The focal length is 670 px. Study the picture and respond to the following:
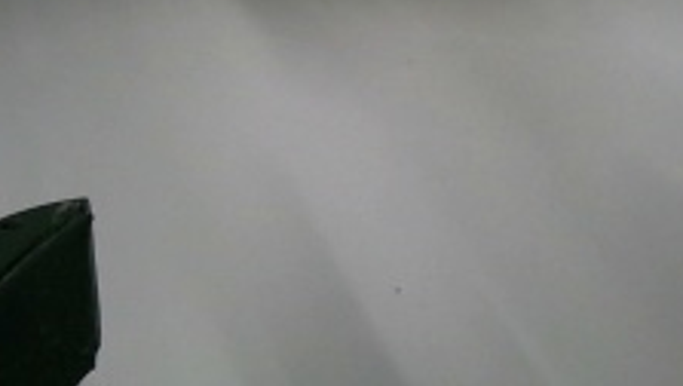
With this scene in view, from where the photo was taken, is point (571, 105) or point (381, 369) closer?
point (381, 369)

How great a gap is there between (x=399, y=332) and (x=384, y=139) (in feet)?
0.185

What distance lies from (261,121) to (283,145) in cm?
1.3

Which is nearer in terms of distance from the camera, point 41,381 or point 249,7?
point 41,381

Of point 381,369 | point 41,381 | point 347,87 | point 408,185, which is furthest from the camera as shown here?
point 347,87

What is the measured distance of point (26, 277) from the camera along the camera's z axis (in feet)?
0.239

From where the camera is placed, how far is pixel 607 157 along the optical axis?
0.559 feet

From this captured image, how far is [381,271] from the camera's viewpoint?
16.6cm

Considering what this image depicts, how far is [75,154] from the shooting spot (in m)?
0.208

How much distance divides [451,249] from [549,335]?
31 mm

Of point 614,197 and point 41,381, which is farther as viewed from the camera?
point 614,197

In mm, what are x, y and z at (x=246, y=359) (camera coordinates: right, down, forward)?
(-23, 40, 161)

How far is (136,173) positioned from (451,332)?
10.4cm

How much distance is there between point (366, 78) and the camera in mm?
201

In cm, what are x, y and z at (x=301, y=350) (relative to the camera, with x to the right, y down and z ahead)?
(-0.9, 3.7, 15.9)

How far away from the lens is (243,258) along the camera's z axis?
0.176 metres

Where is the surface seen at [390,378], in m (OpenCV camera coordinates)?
(0.011, 0.042, 0.152)

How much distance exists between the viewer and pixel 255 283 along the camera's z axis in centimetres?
17.1

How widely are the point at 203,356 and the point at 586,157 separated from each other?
10.9 centimetres

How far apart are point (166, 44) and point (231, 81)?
0.108 feet

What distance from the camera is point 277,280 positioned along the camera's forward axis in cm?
17.1

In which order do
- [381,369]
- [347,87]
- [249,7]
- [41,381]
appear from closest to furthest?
[41,381] → [381,369] → [347,87] → [249,7]

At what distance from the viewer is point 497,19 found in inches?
7.98
